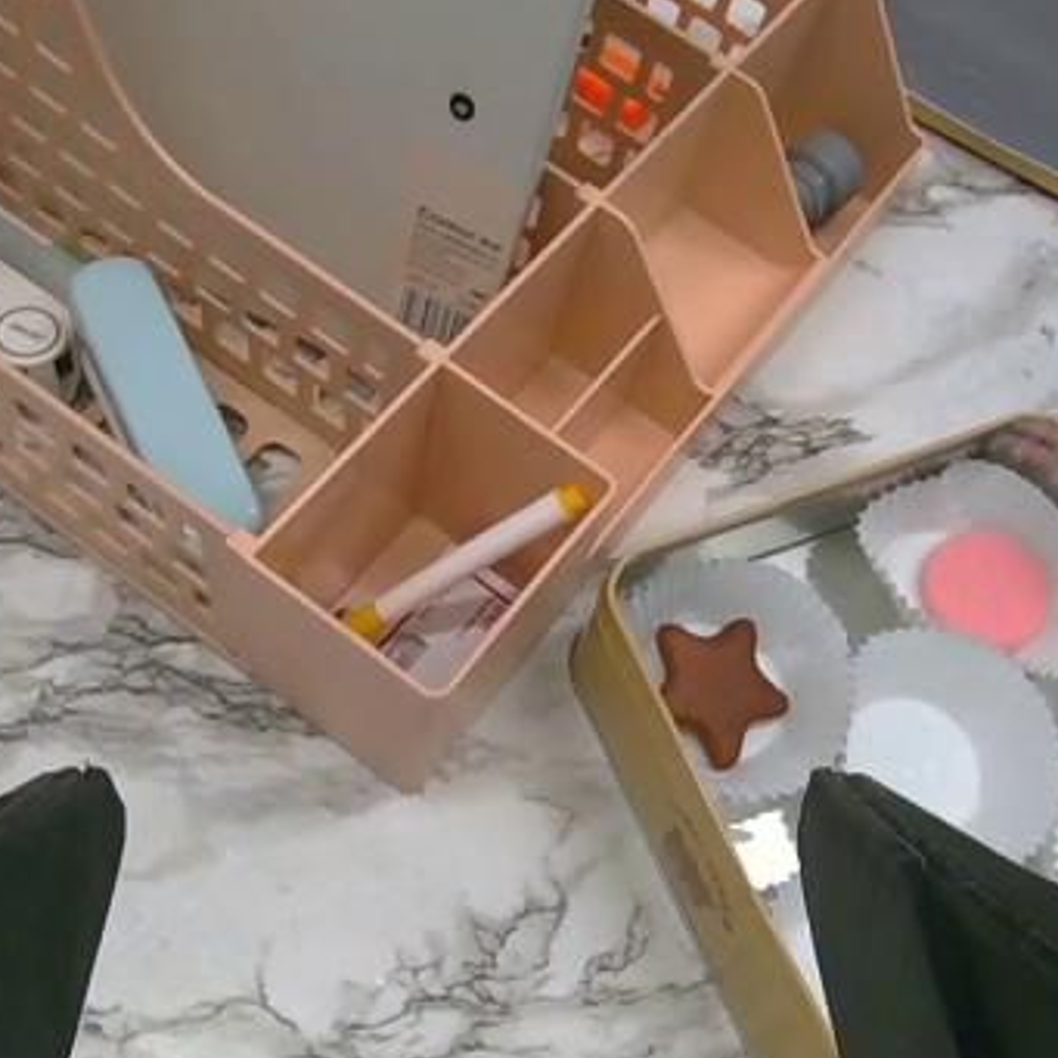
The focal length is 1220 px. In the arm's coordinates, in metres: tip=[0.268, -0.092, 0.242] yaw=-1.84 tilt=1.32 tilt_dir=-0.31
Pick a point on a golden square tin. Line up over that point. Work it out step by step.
Golden square tin: pixel (696, 910)
Where the gripper would land: (369, 1047)
Offset right in the image ~ 0.096 m
Offset up in the image ~ 0.039 m
Image right, in the arm's axes = (cos(yaw), sin(yaw)) = (cos(-1.84), sin(-1.84)) = (-0.266, -0.964)
Image up, in the arm's axes = (-sin(yaw), cos(yaw)) = (0.964, -0.266)
Move = offset right * image right + offset up * image up = 0.096 * (-0.266, -0.964) + 0.039 * (0.964, -0.266) = (0.012, -0.103) m
New position = tip + move = (0.268, -0.092) + (0.012, -0.103) = (0.280, -0.195) m
Distance to move = sqrt(0.012**2 + (-0.103)**2) = 0.104 m
Already lined up (within 0.02 m)? 0.104 >= 0.02, so no
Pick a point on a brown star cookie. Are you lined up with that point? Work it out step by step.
Brown star cookie: pixel (724, 690)
Where the gripper would land: (369, 1047)
Offset right in the image ~ 0.109 m
Offset up in the image ~ 0.110 m
Image right, in the arm's axes = (cos(yaw), sin(yaw)) = (cos(-1.84), sin(-1.84)) = (-0.266, -0.964)
Image up, in the arm's axes = (-sin(yaw), cos(yaw)) = (0.964, -0.266)
Move = offset right * image right + offset up * image up = 0.109 * (-0.266, -0.964) + 0.110 * (0.964, -0.266) = (0.077, -0.134) m
New position = tip + move = (0.268, -0.092) + (0.077, -0.134) = (0.345, -0.226) m
Distance to move = sqrt(0.077**2 + (-0.134)**2) = 0.155 m
Lined up (within 0.02 m)? 0.155 >= 0.02, so no
